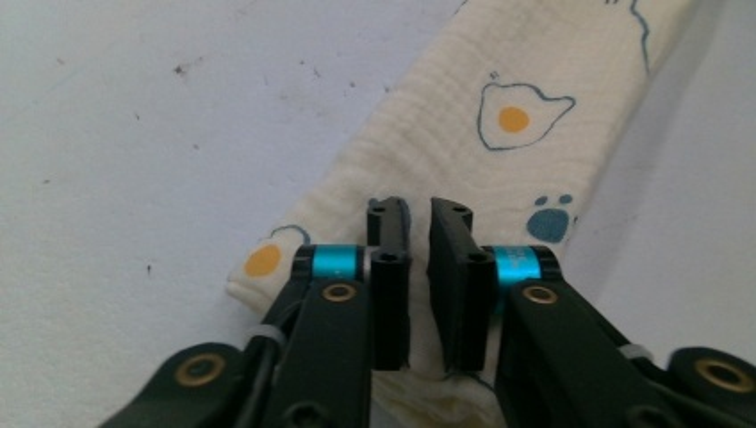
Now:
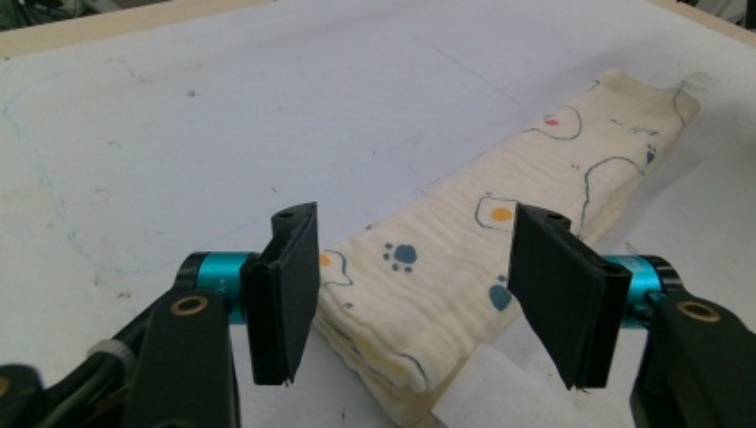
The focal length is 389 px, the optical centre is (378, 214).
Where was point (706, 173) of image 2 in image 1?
out of view
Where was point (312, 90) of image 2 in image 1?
out of view
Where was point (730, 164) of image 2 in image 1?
out of view
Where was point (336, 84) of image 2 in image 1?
out of view
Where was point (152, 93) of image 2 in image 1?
out of view
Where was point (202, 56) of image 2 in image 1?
out of view
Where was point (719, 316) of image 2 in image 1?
on the gripper
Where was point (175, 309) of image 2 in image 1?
on the gripper
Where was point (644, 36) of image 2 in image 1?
out of view
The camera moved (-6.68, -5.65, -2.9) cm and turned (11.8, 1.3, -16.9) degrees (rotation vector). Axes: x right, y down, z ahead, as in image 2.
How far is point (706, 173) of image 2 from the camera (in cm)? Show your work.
Match in image 1: out of view, so can't triangulate
Depth ≈ 27.0 cm
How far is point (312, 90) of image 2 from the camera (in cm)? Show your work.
Match in image 1: out of view, so can't triangulate
Depth ≈ 27.4 cm
